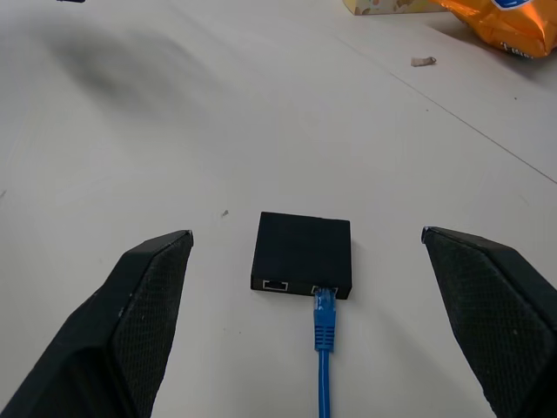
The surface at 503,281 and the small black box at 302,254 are 13 cm apart.
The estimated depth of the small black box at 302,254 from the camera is 19 cm.
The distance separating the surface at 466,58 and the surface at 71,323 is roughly 46 cm.
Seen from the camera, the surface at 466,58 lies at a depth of 39 cm.
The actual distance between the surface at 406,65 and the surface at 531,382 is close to 38 cm.
